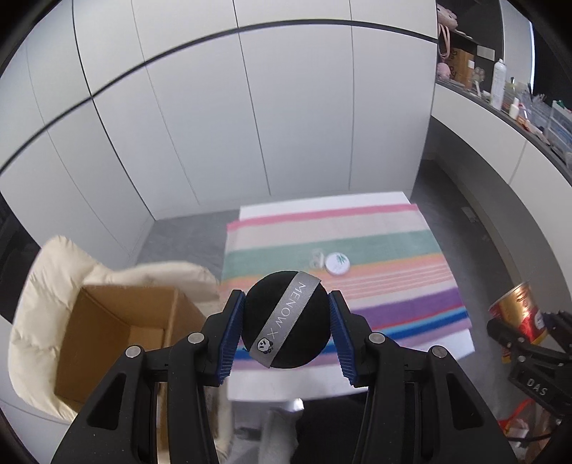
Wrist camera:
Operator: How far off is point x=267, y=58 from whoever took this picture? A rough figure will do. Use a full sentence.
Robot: From the viewpoint of this photo, point x=267, y=58 is 69cm away.
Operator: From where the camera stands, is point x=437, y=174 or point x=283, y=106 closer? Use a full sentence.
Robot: Between point x=437, y=174 and point x=283, y=106, the lens is nearest to point x=283, y=106.
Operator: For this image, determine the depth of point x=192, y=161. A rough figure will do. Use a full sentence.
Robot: The depth of point x=192, y=161 is 109cm.
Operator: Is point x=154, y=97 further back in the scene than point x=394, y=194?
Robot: yes
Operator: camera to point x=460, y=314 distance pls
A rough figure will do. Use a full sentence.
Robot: From where the picture was taken, point x=460, y=314 is about 38cm away.
